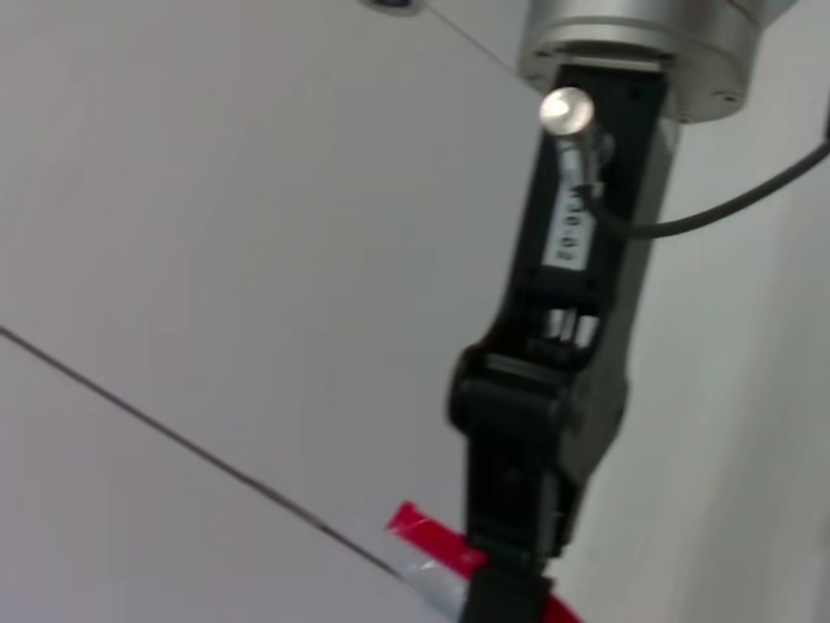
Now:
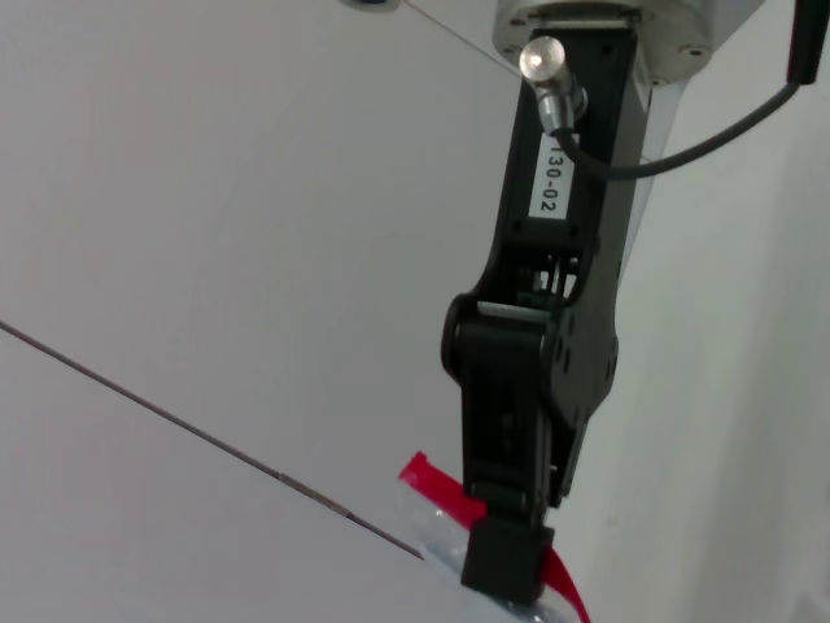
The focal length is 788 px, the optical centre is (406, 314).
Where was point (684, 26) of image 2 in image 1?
[718, 75]
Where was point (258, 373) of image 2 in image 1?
[243, 374]
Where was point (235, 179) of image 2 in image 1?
[235, 172]
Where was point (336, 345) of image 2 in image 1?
[325, 351]
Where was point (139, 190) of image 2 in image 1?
[135, 176]
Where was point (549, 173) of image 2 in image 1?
[567, 220]
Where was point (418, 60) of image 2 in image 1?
[432, 63]
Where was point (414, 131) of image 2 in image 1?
[423, 136]
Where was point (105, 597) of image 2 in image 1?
[65, 596]
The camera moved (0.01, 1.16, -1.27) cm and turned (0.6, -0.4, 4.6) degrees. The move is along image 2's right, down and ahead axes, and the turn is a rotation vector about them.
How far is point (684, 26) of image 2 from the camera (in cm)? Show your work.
In image 1: (718, 75)
Lens distortion: small
Corrected for the turn = (718, 75) rotated by (-0.6, 0.4, -4.6) degrees = (703, 59)
Disparity in y = 59 - 26 = 33 px
Pixels from centre = 59 - 314 = -255 px
Depth = (focal length * move down - pixels from centre * move ahead) / disparity = (788 * 1.16 - (-255) * (-1.27)) / 33 = (914.08 - 323.85) / 33 = 590.23 / 33 = 17.9 cm
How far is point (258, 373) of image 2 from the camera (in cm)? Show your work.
In image 1: (243, 374)
Lens distortion: small
Corrected for the turn = (243, 374) rotated by (-0.6, 0.4, -4.6) degrees = (254, 395)
Disparity in y = 395 - 373 = 22 px
Pixels from centre = 395 - 314 = 81 px
Depth = (focal length * move down - pixels from centre * move ahead) / disparity = (788 * 1.16 - 81 * (-1.27)) / 22 = (914.08 - (-102.87)) / 22 = 1016.95 / 22 = 46.2 cm
